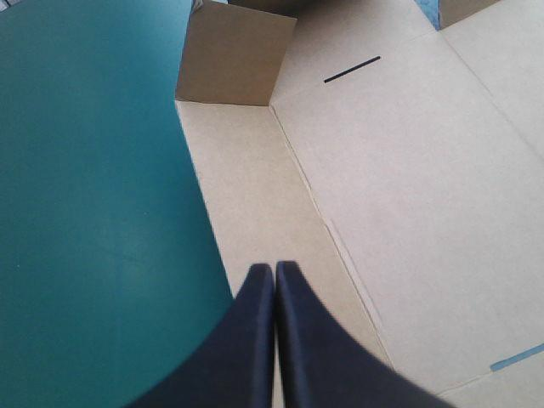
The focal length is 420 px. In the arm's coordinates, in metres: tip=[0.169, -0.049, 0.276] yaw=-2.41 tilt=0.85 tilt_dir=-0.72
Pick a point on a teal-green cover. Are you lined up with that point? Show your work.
Teal-green cover: at (114, 288)
Spot straight below the gripper: (314, 359)
Error right in the picture ~ -0.169 m
Error up in the picture ~ 0.066 m
Picture right, in the arm's axes = (cos(yaw), sin(yaw)) = (cos(-2.41), sin(-2.41)) = (-0.744, -0.668)
Picture up, in the arm's axes = (-sin(yaw), cos(yaw)) = (0.668, -0.744)
Move = error right * picture right + error up * picture up = -0.169 * (-0.744, -0.668) + 0.066 * (0.668, -0.744) = (0.170, 0.064) m
Target = tip + move = (0.169, -0.049) + (0.170, 0.064) = (0.339, 0.015) m
Length of the move = sqrt(0.170**2 + 0.064**2) = 0.182 m
Lined up (within 0.02 m)? 0.182 >= 0.02, so no
